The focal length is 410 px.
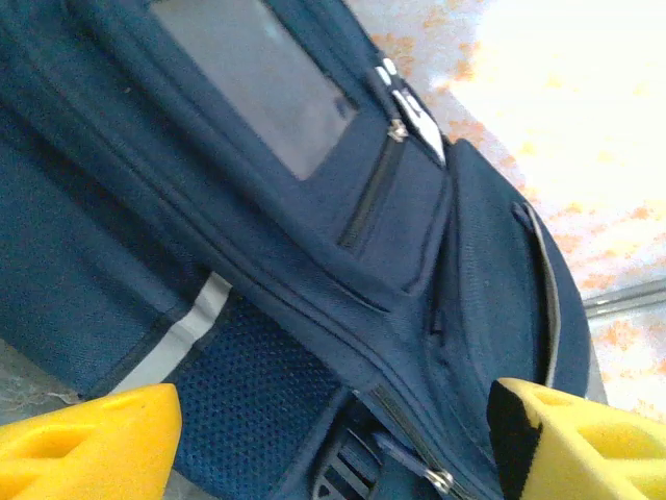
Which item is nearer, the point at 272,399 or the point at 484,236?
the point at 272,399

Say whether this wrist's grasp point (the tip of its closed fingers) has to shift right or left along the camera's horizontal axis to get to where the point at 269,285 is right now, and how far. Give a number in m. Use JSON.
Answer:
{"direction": "left", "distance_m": 0.022}

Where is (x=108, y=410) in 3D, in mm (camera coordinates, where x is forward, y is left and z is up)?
(78, 42, -31)

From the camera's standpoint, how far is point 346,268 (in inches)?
6.07

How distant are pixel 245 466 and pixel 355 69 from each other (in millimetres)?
202

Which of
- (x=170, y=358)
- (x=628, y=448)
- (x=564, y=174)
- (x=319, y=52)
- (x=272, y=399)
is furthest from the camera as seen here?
(x=564, y=174)

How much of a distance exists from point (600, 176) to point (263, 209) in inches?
22.31

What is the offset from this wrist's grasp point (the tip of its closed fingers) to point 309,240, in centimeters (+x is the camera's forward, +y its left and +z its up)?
(5.4, 0.8, 3.9)

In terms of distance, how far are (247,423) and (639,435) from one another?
12.9 centimetres

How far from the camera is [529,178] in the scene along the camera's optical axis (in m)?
0.563

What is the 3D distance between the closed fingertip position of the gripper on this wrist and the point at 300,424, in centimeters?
8.9

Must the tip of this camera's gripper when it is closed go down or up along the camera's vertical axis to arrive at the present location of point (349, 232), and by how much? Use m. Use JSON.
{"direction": "up", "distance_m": 0.042}

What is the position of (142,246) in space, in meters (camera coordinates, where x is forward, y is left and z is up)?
(0.148, 0.067, 0.002)

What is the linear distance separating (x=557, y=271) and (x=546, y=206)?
1.093 ft

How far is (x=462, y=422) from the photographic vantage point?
7.72 inches

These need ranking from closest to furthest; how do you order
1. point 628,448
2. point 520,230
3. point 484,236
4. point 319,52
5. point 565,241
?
point 628,448 → point 319,52 → point 484,236 → point 520,230 → point 565,241

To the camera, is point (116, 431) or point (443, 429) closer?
point (116, 431)

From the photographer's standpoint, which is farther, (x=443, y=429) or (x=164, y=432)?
(x=443, y=429)

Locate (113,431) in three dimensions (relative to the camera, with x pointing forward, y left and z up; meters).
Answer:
(0.070, 0.037, -0.031)

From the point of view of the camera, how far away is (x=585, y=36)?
1.339 feet

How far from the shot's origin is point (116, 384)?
133mm

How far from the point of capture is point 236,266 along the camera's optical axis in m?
0.146

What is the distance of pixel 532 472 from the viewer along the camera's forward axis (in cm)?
7.1

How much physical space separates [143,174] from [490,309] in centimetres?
18.7

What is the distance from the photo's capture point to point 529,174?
21.91 inches

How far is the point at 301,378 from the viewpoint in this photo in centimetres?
18.0

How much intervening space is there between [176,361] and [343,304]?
0.064 m
